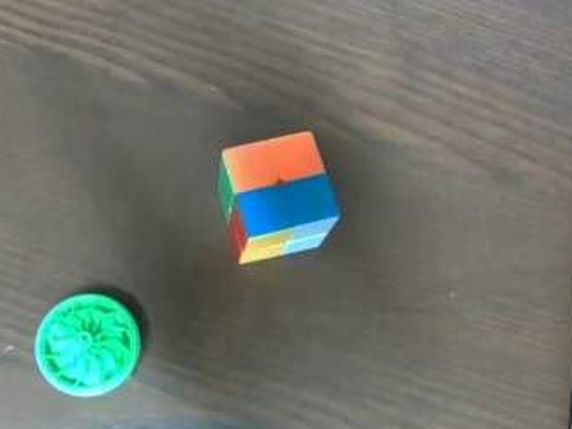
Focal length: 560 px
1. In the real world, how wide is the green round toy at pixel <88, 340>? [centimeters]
5.2 centimeters
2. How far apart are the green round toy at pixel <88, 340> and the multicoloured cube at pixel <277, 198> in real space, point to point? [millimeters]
118 millimeters
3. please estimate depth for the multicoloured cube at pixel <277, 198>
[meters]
0.280 meters
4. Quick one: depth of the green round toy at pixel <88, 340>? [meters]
0.278 meters
